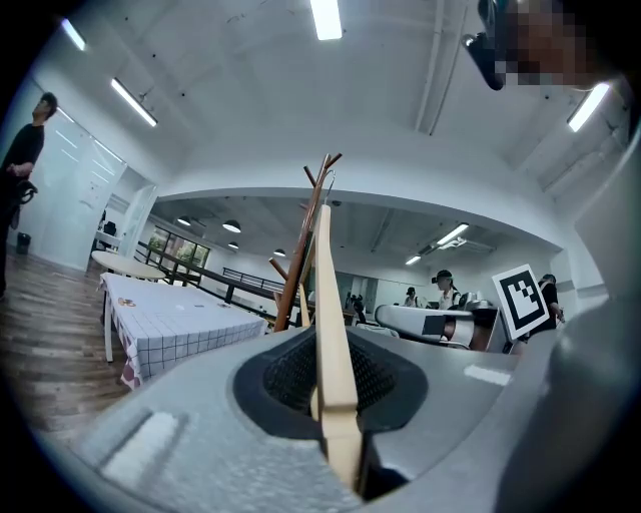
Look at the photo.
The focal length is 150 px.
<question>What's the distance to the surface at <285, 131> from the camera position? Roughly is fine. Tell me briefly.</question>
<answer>From the lens, the surface at <285, 131> is about 6 feet away.</answer>
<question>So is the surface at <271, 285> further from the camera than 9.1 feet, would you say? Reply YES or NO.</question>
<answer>YES</answer>
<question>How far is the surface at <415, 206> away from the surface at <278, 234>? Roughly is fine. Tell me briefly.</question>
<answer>As the crow flies, the surface at <415, 206> to the surface at <278, 234> is 18 feet.</answer>
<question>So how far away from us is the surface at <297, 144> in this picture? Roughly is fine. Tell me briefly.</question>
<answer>The surface at <297, 144> lies at roughly 6 feet from the camera.</answer>
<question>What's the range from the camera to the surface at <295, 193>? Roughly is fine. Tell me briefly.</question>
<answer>The estimated depth of the surface at <295, 193> from the camera is 6 feet.</answer>
